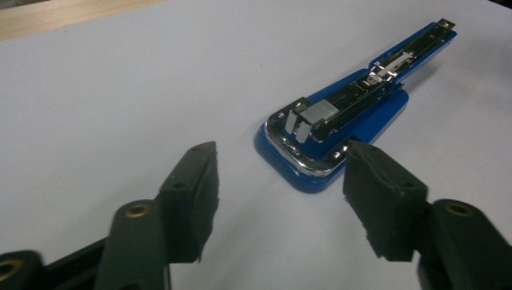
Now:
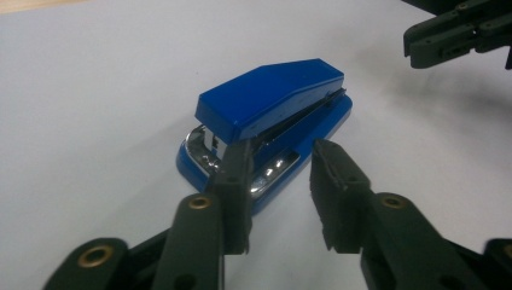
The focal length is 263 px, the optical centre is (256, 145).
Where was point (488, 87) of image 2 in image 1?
out of view
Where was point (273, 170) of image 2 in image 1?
[340, 154]
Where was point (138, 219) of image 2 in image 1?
[228, 188]
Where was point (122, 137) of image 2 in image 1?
[208, 121]
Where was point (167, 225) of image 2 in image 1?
[252, 194]
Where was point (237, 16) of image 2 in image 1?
[293, 11]
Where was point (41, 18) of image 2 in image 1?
[131, 19]
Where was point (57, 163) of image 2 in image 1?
[161, 141]
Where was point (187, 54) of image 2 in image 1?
[253, 49]
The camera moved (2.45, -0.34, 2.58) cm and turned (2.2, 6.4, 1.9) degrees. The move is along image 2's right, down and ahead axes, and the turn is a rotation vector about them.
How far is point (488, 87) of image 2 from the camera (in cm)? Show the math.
In image 1: out of view, so can't triangulate
Estimated depth ≈ 28.6 cm
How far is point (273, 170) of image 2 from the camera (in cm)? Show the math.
In image 1: (340, 154)
Lens distortion: small
With the camera's turn undone = (340, 154) rotated by (-2.2, -6.4, -1.9) degrees = (309, 161)
Disparity in x = 309 - 273 = 36 px
Pixels from centre = 309 - 256 = 53 px
Depth = (focal length × move right - pixels from centre × move ahead) / disparity = (263 × 2.45 - 53 × 2.58) / 36 = (644.35 - 136.74) / 36 = 507.61 / 36 = 14.1 cm
